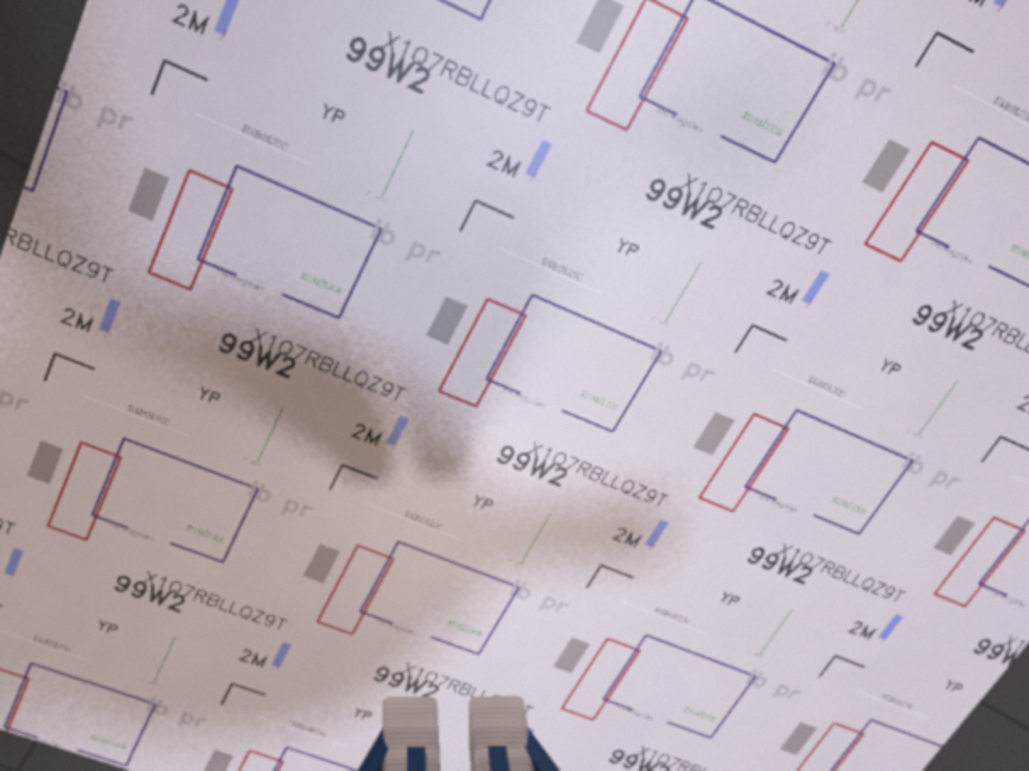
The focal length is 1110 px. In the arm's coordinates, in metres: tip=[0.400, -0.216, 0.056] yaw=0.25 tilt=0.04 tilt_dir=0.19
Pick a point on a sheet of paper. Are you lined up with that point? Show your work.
Sheet of paper: pixel (529, 363)
Where the gripper would land: (433, 561)
Gap right in the picture ≈ 0.016 m
Gap up in the picture ≈ 0.040 m
Picture right, in the arm's axes = (cos(yaw), sin(yaw)) = (cos(0.25), sin(0.25)) = (0.969, 0.247)
Picture up, in the arm's axes = (-sin(yaw), cos(yaw)) = (-0.247, 0.969)
Move = gap right · picture right + gap up · picture up = 0.016 · (0.969, 0.247) + 0.040 · (-0.247, 0.969) = (0.006, 0.043) m
New position = tip + move = (0.400, -0.216) + (0.006, 0.043) = (0.406, -0.173) m
Distance to move = √(0.006² + 0.043²) = 0.043 m
Lined up (within 0.02 m)? 0.043 ≥ 0.02, so no
